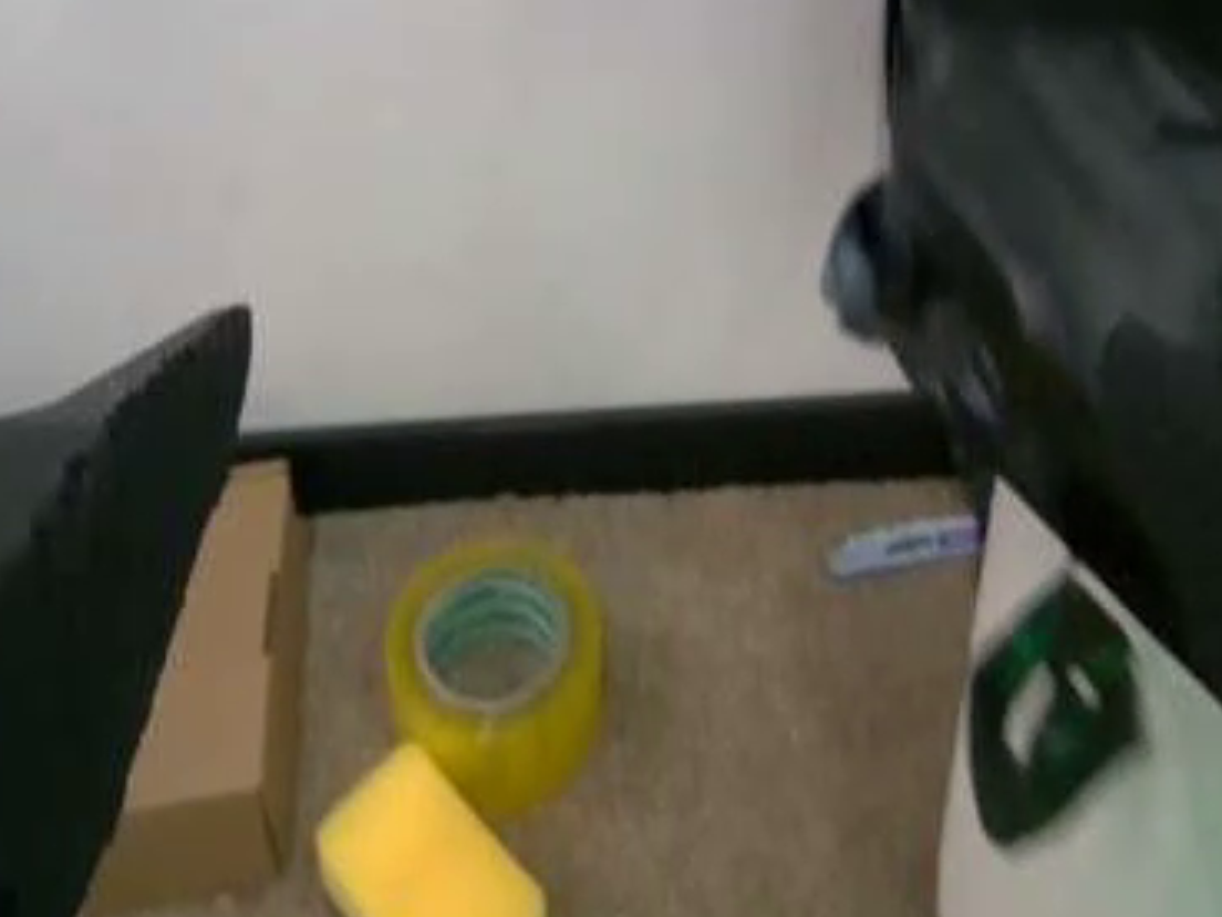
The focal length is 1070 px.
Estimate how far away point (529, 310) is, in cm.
67.9
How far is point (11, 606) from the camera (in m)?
0.082
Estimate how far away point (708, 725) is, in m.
0.613
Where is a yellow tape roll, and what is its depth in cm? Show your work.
Position in the image: (496, 626)
Edge pixels: (390, 679), (602, 679)
Size in the image = 602 - 390 = 212 px
Physical size ≈ 11.7 cm
Depth = focal length × physical size / size in the image = 1070 × 11.7 / 212 = 59.1 cm
